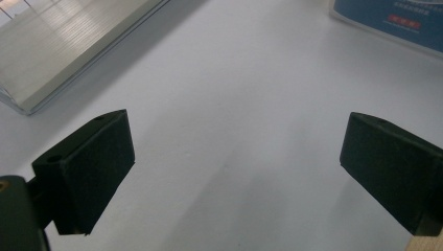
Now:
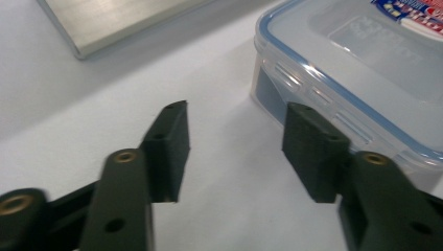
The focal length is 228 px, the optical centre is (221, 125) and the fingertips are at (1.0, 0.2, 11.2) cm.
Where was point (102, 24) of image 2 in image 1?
[40, 72]
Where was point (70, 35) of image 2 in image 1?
[10, 93]
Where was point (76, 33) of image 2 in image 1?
[17, 90]
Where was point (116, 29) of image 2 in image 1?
[58, 71]
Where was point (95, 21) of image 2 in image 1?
[33, 72]
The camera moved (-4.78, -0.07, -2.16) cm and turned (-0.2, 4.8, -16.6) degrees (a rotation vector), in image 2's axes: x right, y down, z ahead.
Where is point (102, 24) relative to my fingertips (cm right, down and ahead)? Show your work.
In image 1: (40, 72)
Lens distortion: small
Corrected for the turn = (40, 72) rotated by (0.2, -4.8, 16.6) degrees = (32, 11)
Shift in x = 32 - 102 = -70 px
Pixels from centre = 32 - 221 = -189 px
Depth = (focal length * move right - pixels from centre * move ahead) / shift = (228 * (-4.78) - (-189) * (-2.16)) / (-70) = (-1089.84 - 408.24) / (-70) = -1498.08 / (-70) = 21.4 cm
Right of the camera: about -11.3 cm
Down from the camera: about -9.6 cm
From the fingertips = (right, down, depth) - fingertips = (-11.3, -9.6, 21.4) - (1.0, 0.2, 11.2) = (-12.3, -9.8, 10.2) cm
Would the fingertips close on that exact spot? no
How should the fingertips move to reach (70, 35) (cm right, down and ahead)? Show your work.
In image 1: (10, 93)
Lens distortion: small
Corrected for the turn = (10, 93) rotated by (0.2, -4.8, 16.6) degrees = (-8, 23)
Shift in x = -8 - 70 = -78 px
Pixels from centre = -8 - 221 = -229 px
Depth = (focal length * move right - pixels from centre * move ahead) / shift = (228 * (-4.78) - (-229) * (-2.16)) / (-78) = (-1089.84 - 494.64) / (-78) = -1584.48 / (-78) = 20.3 cm
Right of the camera: about -13.6 cm
Down from the camera: about -8.2 cm
From the fingertips = (right, down, depth) - fingertips = (-13.6, -8.2, 20.3) - (1.0, 0.2, 11.2) = (-14.6, -8.4, 9.1) cm
Would the fingertips close on that exact spot? no
